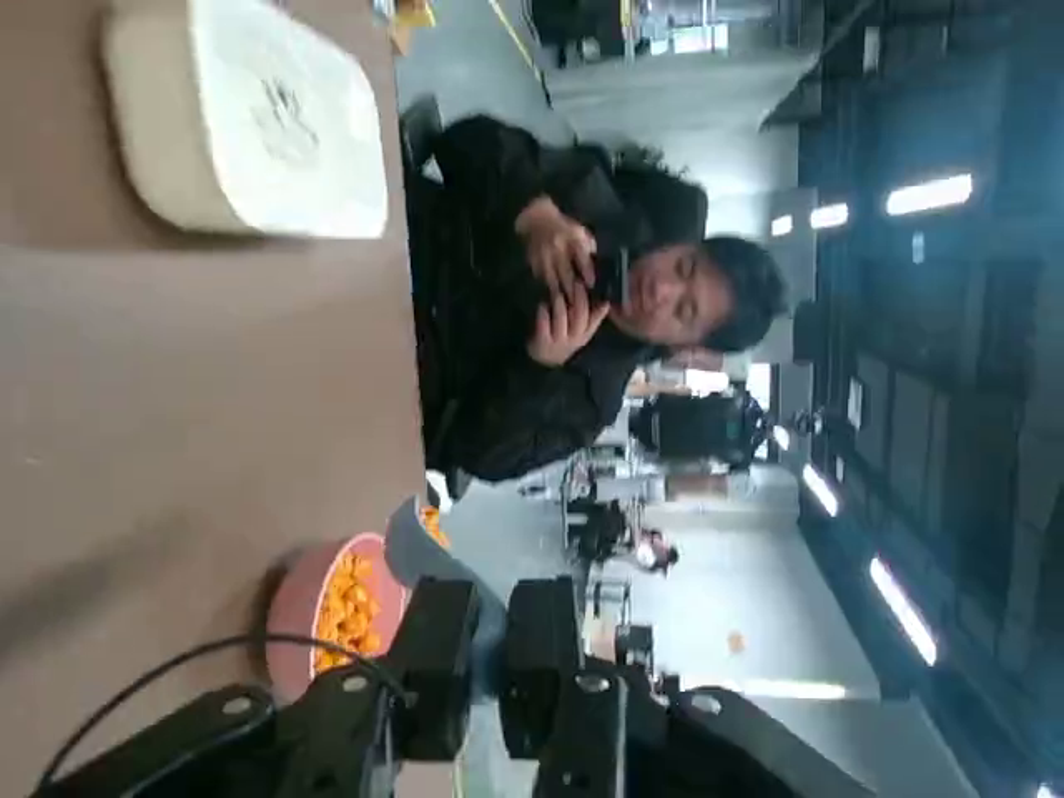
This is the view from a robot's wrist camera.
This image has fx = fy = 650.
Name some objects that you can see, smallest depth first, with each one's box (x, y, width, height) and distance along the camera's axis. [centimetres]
white plastic container: [103, 0, 284, 239], 31.6 cm
pink bowl: [266, 532, 141, 170], 41.2 cm
orange snack: [314, 552, 67, 121], 48.4 cm

